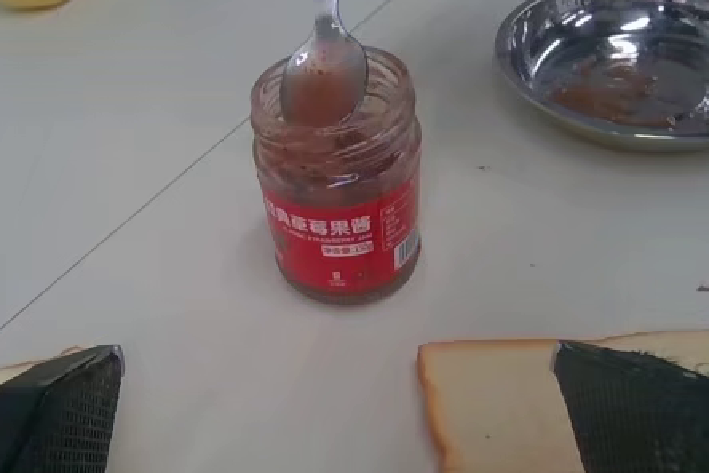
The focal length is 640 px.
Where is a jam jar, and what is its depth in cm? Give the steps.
Location: (339, 184)
Edges: (262, 190), (418, 167)
Span in the image = sqrt((418 - 262)^2 + (190 - 167)^2) = 158 px
Real span ≈ 5.2 cm
Distance from the camera = focal length * real span / span in the image = 640 * 5.2 / 158 = 21.1 cm
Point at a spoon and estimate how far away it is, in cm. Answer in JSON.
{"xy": [324, 77], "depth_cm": 19.1}
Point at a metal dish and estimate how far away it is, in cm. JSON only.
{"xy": [647, 61], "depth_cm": 30.2}
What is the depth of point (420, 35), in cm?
35.9
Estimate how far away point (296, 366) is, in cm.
22.8
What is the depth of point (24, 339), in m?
0.259
